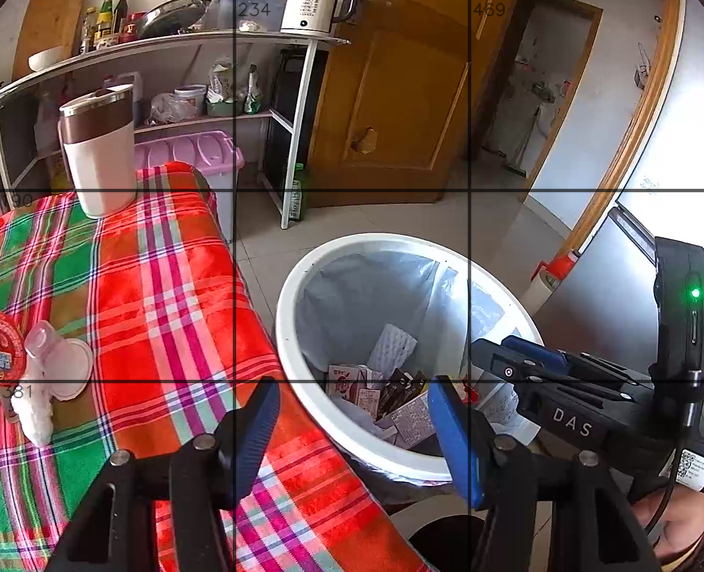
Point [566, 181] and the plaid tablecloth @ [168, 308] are 8 feet apart.
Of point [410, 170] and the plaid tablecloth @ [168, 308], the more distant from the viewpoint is point [410, 170].
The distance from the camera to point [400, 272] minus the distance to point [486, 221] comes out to -4 feet.
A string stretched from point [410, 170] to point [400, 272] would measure 4 feet.
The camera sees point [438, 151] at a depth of 4 feet.
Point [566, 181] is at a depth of 6 feet.
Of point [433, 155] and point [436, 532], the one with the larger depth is point [433, 155].
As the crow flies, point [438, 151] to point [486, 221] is 2 feet.
